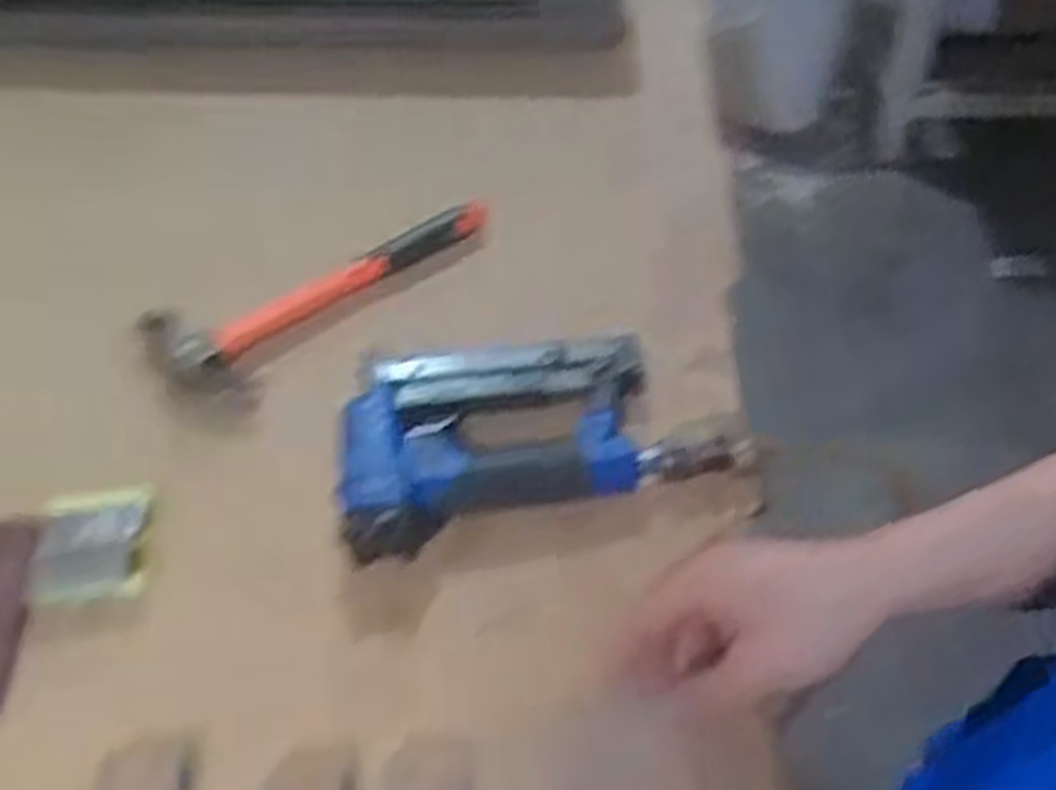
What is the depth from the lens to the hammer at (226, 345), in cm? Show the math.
Opposite edges: (144, 338), (486, 221)
Real size parallel to the image plane ≈ 25.1 cm
Size in pixels = √((486 - 144)² + (338 - 221)²) = 361 px
Focal length ≈ 1110 px
Depth = focal length × real size / size in pixels = 1110 × 25.1 / 361 = 77.2 cm
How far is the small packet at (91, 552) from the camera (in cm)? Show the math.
Opposite edges: (33, 555), (144, 555)
Real size parallel to the image plane ≈ 6.5 cm
Size in pixels = 144 - 33 = 111 px
Depth = focal length × real size / size in pixels = 1110 × 6.5 / 111 = 65.0 cm
